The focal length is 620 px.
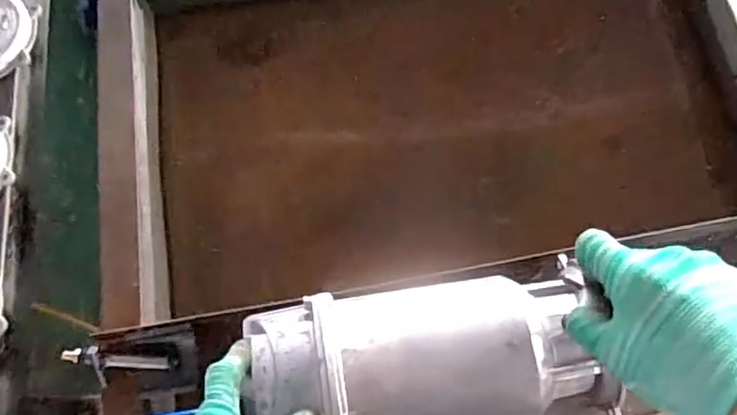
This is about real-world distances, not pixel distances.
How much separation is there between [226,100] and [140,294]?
29.7 cm

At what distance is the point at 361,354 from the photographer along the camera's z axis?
1.549ft

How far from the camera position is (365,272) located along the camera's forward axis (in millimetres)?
876

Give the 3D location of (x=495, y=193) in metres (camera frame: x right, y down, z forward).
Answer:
(0.187, -0.022, 0.902)

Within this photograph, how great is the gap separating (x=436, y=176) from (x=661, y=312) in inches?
22.55

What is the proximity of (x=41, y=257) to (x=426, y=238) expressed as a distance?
0.904m

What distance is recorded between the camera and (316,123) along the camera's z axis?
2.816ft

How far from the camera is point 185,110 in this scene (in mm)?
794

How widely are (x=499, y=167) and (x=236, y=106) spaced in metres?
0.385

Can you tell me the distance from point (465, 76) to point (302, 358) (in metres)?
0.544

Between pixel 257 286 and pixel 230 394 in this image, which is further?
pixel 257 286

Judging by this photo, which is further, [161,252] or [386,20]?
[386,20]

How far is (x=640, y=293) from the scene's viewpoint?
346 millimetres

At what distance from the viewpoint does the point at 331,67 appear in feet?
2.788

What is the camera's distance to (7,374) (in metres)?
0.613

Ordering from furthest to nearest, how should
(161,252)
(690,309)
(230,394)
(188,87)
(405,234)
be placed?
(405,234)
(188,87)
(161,252)
(230,394)
(690,309)

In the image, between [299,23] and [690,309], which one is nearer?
[690,309]

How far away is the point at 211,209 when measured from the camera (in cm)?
81.3

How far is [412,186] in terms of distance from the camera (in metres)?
0.897

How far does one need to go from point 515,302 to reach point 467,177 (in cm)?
41.7

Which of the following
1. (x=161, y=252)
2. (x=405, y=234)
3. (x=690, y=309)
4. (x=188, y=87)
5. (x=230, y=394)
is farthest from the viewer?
(x=405, y=234)

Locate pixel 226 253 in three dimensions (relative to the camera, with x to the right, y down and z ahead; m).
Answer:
(-0.185, 0.060, 0.818)

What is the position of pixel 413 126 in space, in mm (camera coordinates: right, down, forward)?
(67, -119, 892)
